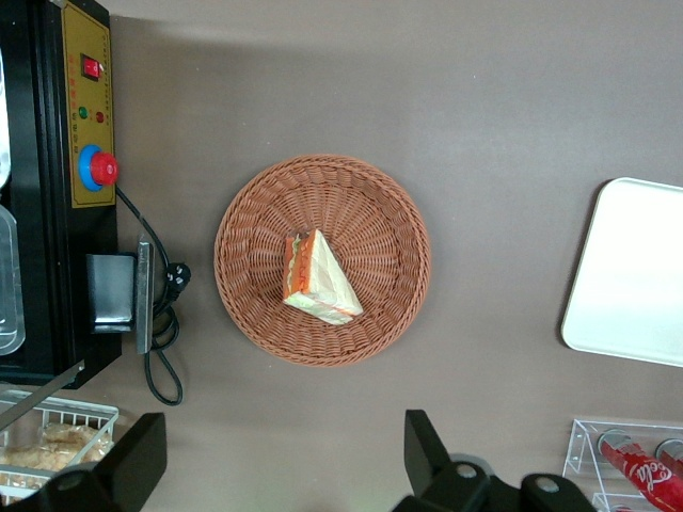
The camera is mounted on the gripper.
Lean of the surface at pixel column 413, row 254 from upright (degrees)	29
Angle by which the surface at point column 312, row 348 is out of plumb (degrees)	35
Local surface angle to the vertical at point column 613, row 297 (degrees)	89
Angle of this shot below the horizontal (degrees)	81
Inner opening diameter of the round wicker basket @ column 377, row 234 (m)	0.275
